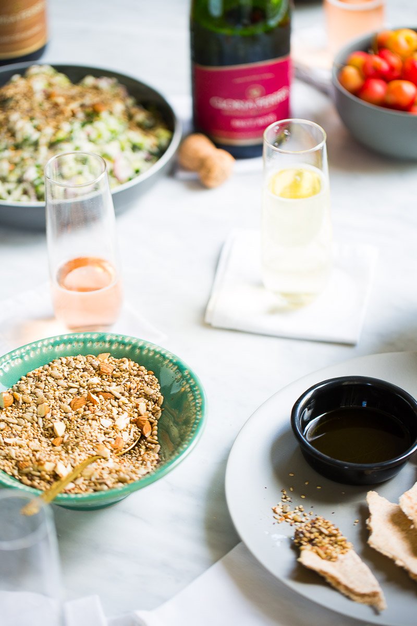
### Which is farther out, the gold spoon or the glass tumbler at column 296, row 212?
The glass tumbler

### From the camera, how far is the pita bread piece at column 337, row 563? Answer in metres.
Roughly 0.646 meters

### quick q: the white cloth napkin at column 264, row 305 under 2 meters from the cam?
Yep

### what is distance of the rosé wine in glass at column 81, row 241 to the camera
Answer in metres.
Roughly 0.814 meters

### What is the distance between point column 277, row 136 and the pita bread piece at column 337, row 563, measured point to point? Answer in metres.
Roughly 0.313 meters

### Quick sanity check: point column 158, row 291 more than 2 meters out from the camera?
Nope

### Estimate how far from the lens point column 277, row 136 is. Answer in metres.
Roughly 0.807 meters

